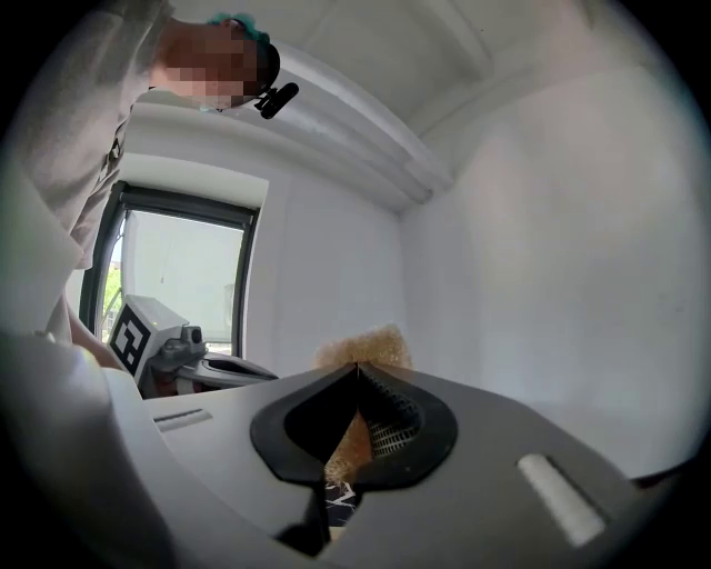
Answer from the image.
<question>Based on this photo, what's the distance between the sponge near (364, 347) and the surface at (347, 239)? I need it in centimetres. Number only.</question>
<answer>93.7</answer>
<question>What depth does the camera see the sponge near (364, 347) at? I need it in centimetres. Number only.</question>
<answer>11.4</answer>
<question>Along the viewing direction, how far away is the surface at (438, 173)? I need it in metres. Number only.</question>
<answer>0.913</answer>
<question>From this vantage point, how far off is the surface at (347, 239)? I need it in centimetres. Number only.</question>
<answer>100.1</answer>
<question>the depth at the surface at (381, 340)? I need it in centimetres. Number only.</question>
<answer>11.6</answer>
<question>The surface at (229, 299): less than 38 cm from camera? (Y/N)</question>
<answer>N</answer>
